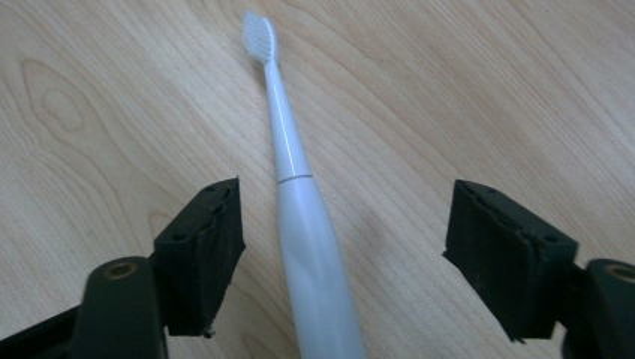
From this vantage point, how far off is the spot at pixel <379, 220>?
around 15.3 cm

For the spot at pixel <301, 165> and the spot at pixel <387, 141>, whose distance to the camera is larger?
the spot at pixel <387, 141>

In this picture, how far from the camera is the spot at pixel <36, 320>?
around 13.3 cm

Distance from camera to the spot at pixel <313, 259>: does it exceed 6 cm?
yes

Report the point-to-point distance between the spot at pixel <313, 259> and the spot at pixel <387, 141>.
around 7.0 cm

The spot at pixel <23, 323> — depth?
around 13.2 cm

